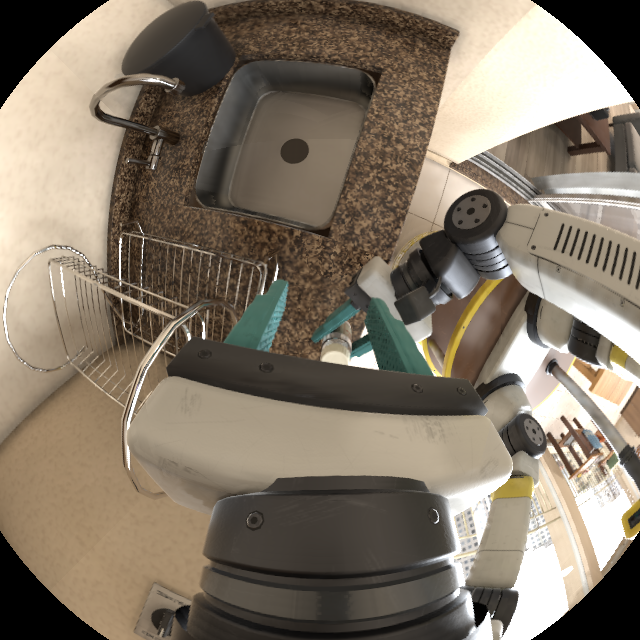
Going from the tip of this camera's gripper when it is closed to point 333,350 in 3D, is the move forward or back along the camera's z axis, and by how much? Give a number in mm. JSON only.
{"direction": "forward", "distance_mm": 103}

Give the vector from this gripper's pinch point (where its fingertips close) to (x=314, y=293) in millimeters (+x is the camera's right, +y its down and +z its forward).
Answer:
(-16, -33, 224)

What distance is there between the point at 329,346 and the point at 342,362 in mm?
27

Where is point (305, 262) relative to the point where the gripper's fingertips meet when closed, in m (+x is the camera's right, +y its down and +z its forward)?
(-0.031, -0.085, 0.204)

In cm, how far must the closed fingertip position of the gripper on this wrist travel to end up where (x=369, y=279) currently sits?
8.0

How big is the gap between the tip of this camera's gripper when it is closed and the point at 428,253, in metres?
0.12

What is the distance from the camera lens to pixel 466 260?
191mm

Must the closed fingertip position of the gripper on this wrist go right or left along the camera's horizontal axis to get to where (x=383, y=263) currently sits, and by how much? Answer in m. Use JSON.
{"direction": "right", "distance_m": 0.069}

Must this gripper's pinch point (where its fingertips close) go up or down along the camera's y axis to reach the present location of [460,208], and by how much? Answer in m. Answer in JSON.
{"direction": "up", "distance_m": 0.096}

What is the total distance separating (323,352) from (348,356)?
0.107ft

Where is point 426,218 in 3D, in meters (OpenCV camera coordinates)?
(0.611, -0.583, 1.142)

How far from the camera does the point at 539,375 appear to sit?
472 millimetres

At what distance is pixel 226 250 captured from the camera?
39.4cm

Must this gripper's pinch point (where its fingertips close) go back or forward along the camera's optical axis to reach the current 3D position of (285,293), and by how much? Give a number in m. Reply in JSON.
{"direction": "back", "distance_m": 0.018}

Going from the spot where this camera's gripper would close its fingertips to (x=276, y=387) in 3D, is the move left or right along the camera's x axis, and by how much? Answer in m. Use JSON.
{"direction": "left", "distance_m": 0.018}

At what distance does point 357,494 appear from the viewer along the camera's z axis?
31 millimetres

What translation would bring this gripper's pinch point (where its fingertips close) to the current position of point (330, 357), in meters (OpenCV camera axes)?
(0.007, 0.062, 0.107)

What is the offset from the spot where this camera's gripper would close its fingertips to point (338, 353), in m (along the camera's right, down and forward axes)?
(0.017, 0.056, 0.103)

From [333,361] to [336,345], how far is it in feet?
0.07

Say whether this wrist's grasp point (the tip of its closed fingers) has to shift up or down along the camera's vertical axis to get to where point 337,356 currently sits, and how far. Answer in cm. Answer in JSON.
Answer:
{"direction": "down", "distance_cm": 6.0}
